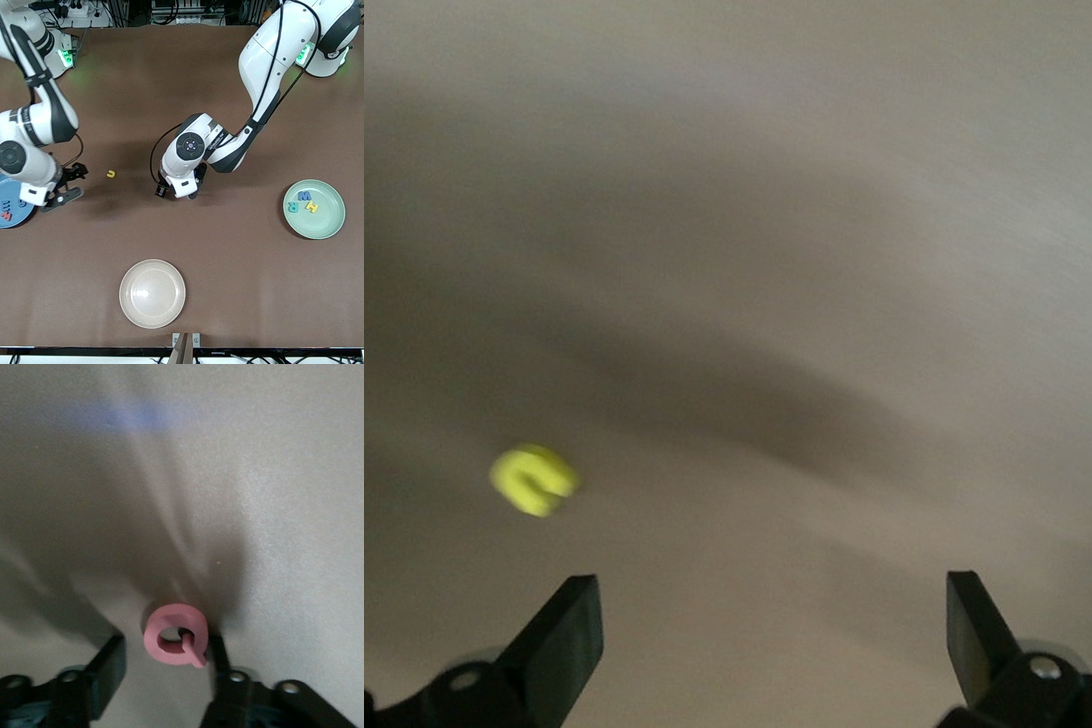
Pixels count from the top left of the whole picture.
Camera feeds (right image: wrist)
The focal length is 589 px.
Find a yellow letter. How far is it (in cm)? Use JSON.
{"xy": [534, 480], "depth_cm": 23.1}
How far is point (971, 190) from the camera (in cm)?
19.7
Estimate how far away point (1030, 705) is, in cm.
9.3
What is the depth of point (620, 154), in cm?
20.2
